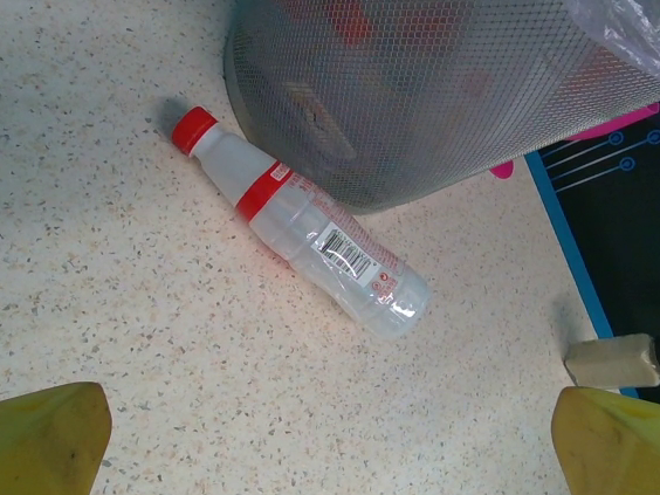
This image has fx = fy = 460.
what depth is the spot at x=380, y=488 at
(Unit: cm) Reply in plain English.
The depth of the spot at x=380, y=488 is 32.5 centimetres.
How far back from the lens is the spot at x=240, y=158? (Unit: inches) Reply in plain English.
The spot at x=240, y=158 appears at a camera distance of 11.5 inches.
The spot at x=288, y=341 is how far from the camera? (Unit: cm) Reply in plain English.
The estimated depth of the spot at x=288, y=341 from the camera is 31.5 centimetres.
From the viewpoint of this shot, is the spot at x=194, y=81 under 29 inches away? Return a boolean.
True
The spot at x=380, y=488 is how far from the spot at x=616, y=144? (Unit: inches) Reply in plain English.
The real-world distance between the spot at x=616, y=144 and the spot at x=380, y=488 is approximately 20.9 inches.
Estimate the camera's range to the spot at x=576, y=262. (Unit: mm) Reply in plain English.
The distance from the camera to the spot at x=576, y=262 is 626 millimetres.
